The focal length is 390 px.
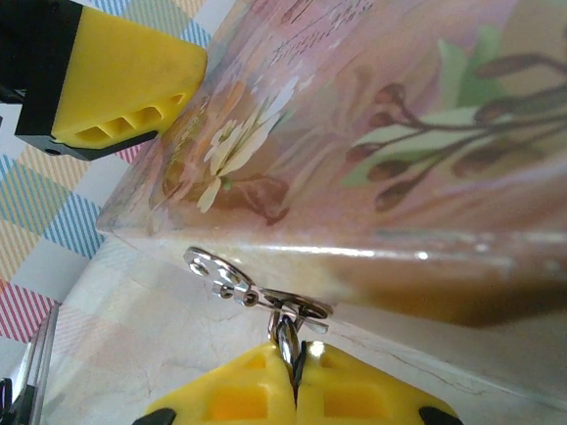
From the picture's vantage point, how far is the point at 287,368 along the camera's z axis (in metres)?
0.077

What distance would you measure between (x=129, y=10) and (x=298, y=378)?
0.687 meters

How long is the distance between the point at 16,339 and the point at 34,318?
0.043 m

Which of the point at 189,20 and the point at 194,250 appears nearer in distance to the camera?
the point at 194,250

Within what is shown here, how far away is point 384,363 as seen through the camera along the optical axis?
126mm

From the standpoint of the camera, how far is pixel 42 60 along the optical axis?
0.157 metres

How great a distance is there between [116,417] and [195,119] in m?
0.225

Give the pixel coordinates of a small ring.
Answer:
(296, 304)

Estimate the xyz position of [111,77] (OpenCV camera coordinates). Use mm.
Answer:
(-66, -52, 149)

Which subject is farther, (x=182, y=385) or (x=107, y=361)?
(x=107, y=361)

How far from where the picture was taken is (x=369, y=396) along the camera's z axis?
0.070m

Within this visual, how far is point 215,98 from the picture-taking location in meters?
0.122

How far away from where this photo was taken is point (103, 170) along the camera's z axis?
638mm

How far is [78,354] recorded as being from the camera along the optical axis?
1.281 ft

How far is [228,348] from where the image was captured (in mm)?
198

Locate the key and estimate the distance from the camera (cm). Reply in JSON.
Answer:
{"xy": [289, 339], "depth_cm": 8.5}

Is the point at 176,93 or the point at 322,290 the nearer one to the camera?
the point at 322,290

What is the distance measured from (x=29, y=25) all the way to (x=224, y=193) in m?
0.146

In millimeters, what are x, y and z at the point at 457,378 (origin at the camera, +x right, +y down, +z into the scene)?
(49, 47, 107)
